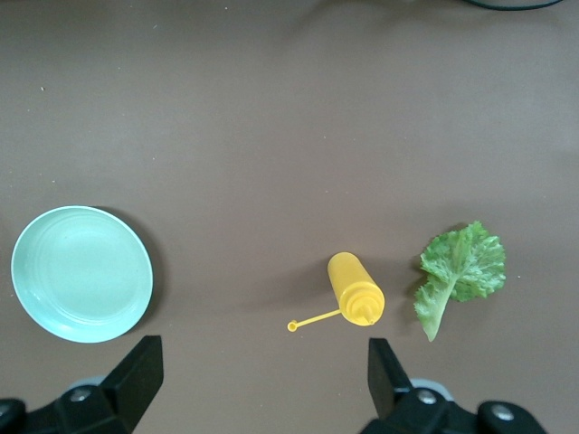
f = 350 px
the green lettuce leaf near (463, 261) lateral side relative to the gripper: right
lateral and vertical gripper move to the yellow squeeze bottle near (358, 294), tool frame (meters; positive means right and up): (0.082, -0.042)
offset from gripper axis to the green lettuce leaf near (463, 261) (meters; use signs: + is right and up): (0.254, -0.037)
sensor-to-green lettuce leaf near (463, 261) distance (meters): 0.486
